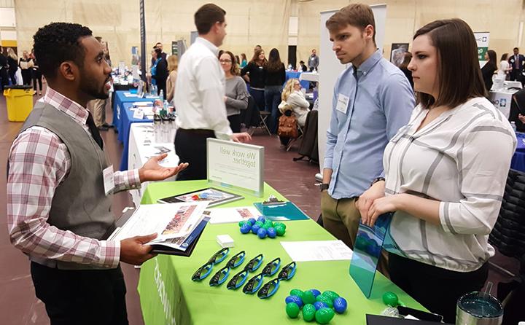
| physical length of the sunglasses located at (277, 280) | 0.5 feet. |
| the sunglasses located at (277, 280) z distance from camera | 6.9 feet. |
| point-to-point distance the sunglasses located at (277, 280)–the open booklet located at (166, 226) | 1.2 feet. |
